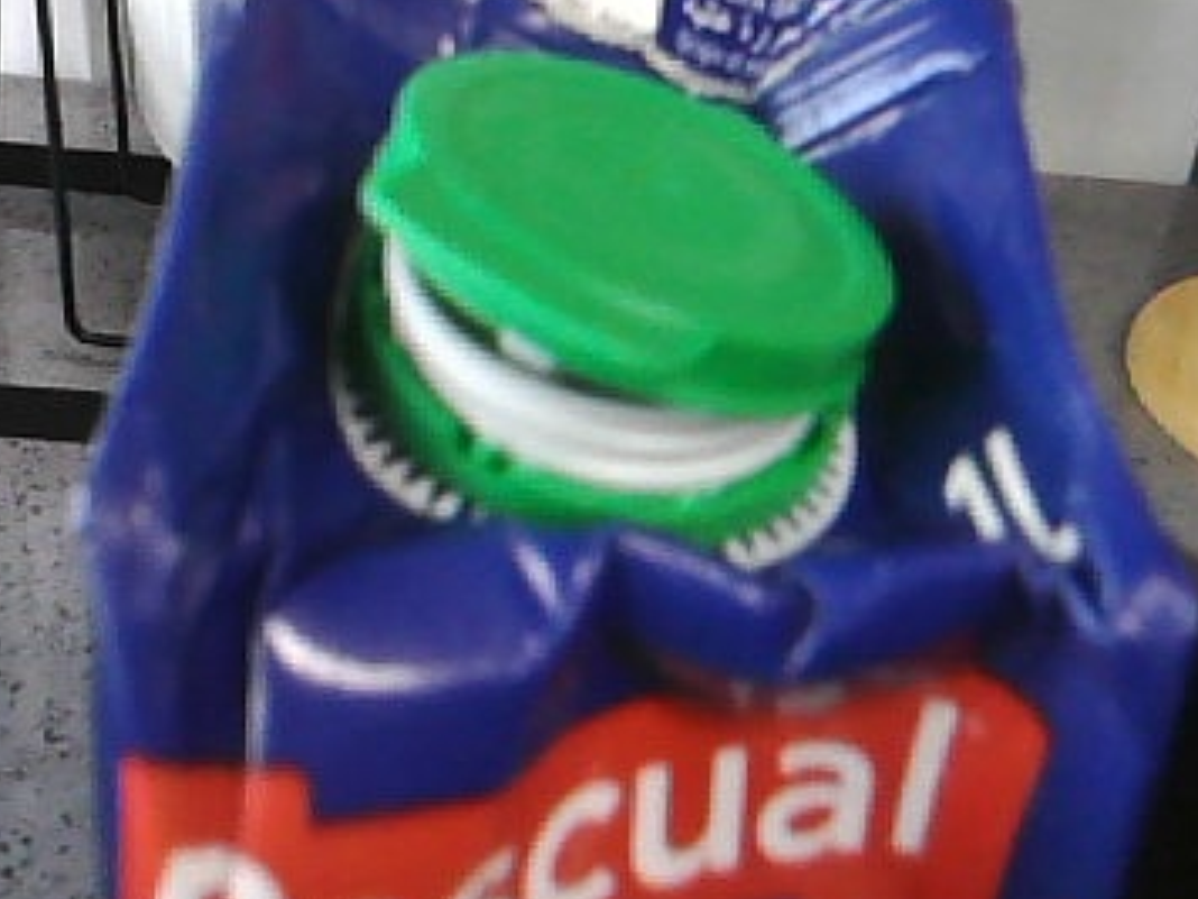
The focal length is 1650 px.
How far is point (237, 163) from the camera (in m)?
0.083
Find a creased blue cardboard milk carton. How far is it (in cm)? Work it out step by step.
Position in the image: (624, 678)
Endpoints: (92, 474), (1129, 474)
Apparent size = 1129 - 92 = 1037 px
True size ≈ 4.8 cm
Distance from the camera = focal length * true size / apparent size = 1650 * 4.8 / 1037 = 7.6 cm
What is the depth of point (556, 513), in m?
0.076
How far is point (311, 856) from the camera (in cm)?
7.0
